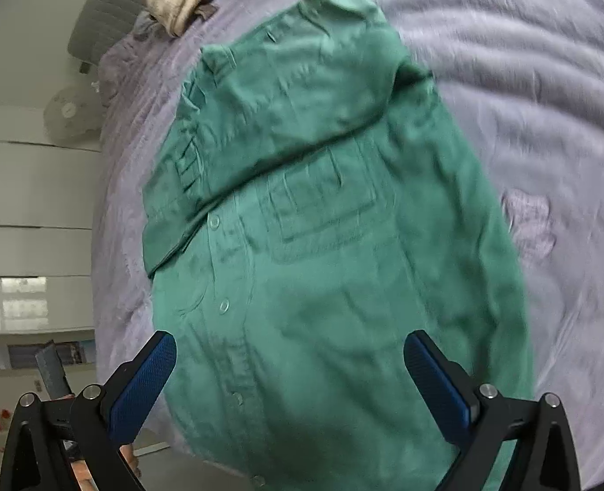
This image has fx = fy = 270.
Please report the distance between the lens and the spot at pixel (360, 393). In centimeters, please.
17.5 cm
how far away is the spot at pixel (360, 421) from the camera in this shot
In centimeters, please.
16.9 cm
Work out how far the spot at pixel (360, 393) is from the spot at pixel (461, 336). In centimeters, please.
8.3 cm
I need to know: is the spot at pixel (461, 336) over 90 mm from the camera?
yes
